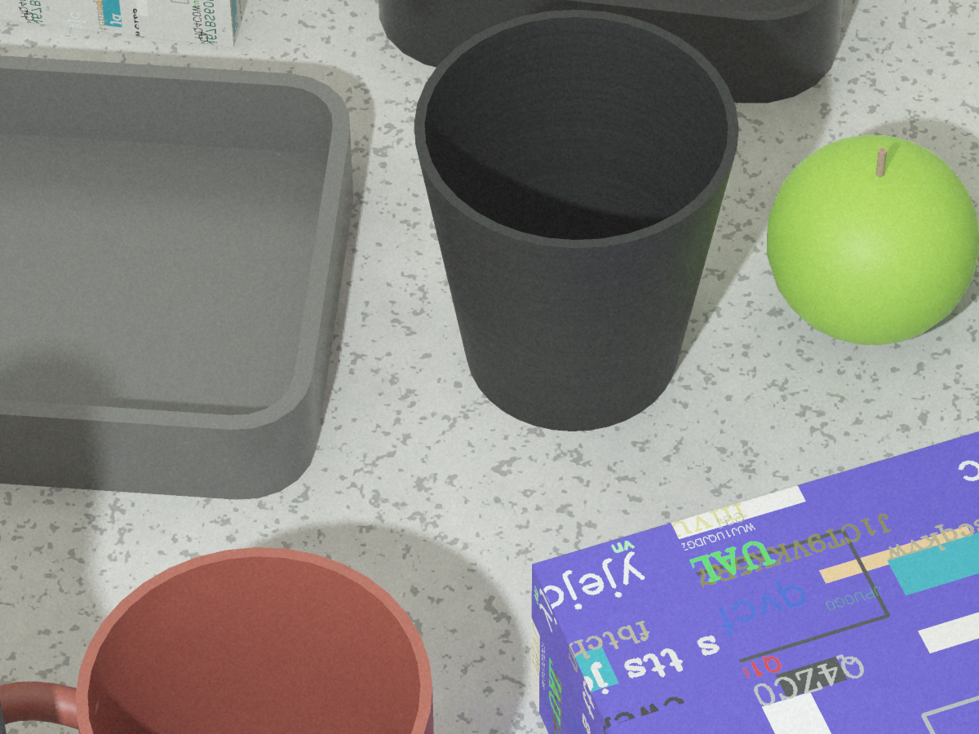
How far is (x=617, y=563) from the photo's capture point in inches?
40.35

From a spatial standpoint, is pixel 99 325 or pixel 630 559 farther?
pixel 99 325

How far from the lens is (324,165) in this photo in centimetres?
119.7

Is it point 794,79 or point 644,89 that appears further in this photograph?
point 794,79

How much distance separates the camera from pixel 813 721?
0.993 metres

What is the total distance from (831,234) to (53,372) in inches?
9.24

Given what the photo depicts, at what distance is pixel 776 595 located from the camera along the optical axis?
101.8cm

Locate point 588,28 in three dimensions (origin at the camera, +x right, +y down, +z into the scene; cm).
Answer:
(2.9, -9.8, 110.8)

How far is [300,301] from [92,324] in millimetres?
63

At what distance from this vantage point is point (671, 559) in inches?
40.38

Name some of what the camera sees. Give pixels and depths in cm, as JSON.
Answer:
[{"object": "cup", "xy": [574, 170], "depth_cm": 114.4}]

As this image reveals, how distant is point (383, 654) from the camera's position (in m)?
0.994

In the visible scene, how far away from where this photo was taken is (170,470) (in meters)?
1.111

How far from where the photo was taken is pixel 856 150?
112.8cm

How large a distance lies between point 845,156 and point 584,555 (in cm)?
17.0

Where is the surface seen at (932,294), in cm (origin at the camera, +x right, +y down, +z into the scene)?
(12.9, -2.1, 112.1)

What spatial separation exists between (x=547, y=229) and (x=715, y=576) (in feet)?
0.566

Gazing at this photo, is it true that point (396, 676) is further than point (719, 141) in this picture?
No
